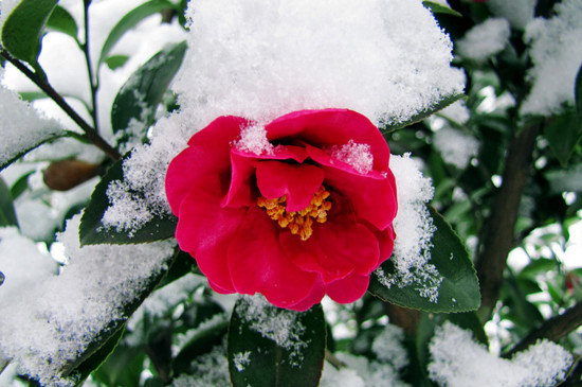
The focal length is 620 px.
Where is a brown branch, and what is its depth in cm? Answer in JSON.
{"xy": [505, 218], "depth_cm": 33.3}
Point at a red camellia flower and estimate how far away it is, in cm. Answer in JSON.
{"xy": [287, 205], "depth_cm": 18.4}
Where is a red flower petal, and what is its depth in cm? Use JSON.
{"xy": [331, 132], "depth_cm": 18.2}
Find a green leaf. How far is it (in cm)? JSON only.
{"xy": [448, 268], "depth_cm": 21.1}
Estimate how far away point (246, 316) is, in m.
0.243
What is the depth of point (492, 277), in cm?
33.0
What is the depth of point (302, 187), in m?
0.182
